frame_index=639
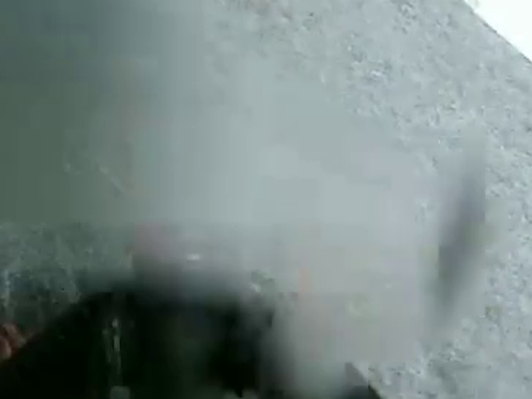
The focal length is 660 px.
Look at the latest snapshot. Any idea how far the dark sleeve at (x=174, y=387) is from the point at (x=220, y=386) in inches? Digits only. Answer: 0.3
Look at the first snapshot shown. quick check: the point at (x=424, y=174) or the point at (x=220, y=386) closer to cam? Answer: point at (x=220, y=386)
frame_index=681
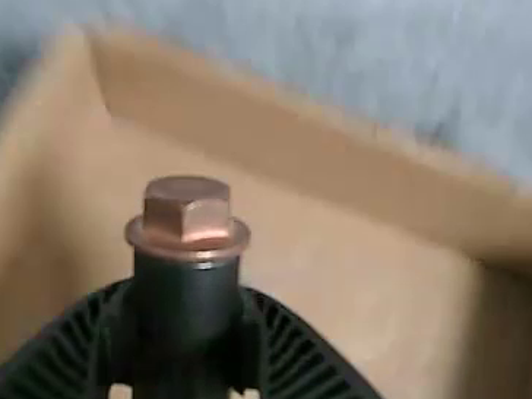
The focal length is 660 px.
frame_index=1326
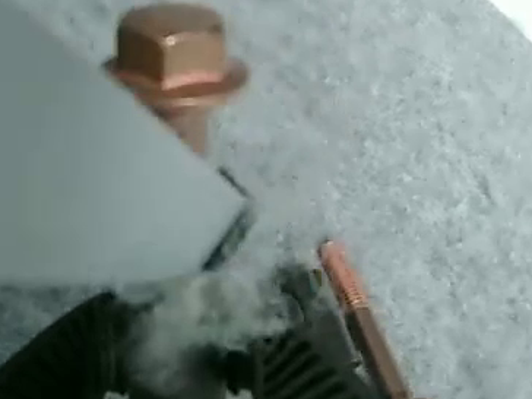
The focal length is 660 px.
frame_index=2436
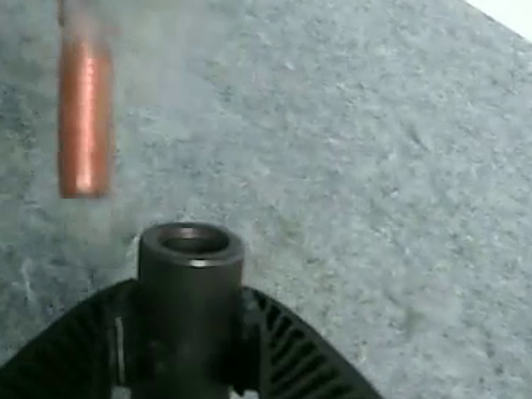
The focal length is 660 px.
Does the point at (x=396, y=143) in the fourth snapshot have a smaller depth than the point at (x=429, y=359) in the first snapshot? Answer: no
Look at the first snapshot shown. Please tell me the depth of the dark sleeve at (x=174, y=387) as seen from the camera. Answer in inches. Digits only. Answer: 4.5
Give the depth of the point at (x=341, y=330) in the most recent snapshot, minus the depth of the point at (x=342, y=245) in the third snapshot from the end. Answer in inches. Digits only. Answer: 2.0
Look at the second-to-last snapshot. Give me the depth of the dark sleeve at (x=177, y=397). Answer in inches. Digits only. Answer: 4.7
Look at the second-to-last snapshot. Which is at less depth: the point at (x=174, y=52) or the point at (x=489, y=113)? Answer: point at (x=174, y=52)
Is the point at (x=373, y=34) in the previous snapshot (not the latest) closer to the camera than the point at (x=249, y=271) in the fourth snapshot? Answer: no
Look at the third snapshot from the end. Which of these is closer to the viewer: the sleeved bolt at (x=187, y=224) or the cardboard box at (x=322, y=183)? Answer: sleeved bolt
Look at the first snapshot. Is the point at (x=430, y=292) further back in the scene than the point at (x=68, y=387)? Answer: yes
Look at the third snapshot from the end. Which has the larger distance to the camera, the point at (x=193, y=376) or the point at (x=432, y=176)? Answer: point at (x=432, y=176)
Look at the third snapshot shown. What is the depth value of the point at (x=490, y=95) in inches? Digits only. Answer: 15.2
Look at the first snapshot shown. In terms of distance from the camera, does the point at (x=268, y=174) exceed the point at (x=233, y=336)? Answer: yes
